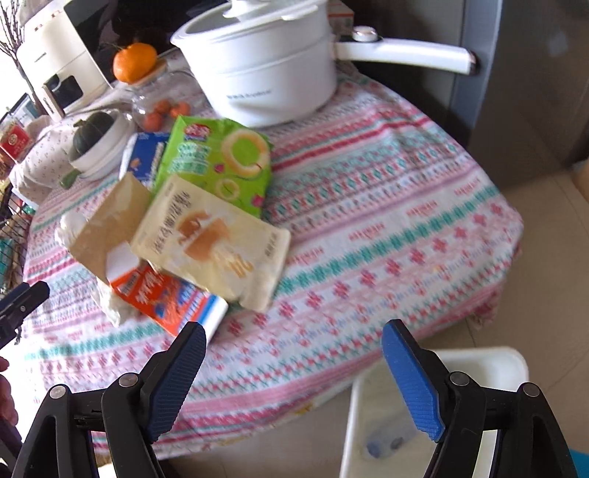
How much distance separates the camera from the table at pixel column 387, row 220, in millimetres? 254 millimetres
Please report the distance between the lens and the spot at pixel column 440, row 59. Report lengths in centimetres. 23.8 centimetres
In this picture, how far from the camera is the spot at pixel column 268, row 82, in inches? 10.8 inches
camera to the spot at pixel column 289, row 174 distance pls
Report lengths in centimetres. 30.5 centimetres
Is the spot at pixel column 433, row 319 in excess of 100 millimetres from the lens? yes
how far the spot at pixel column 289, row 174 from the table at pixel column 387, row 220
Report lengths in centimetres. 12.9 centimetres
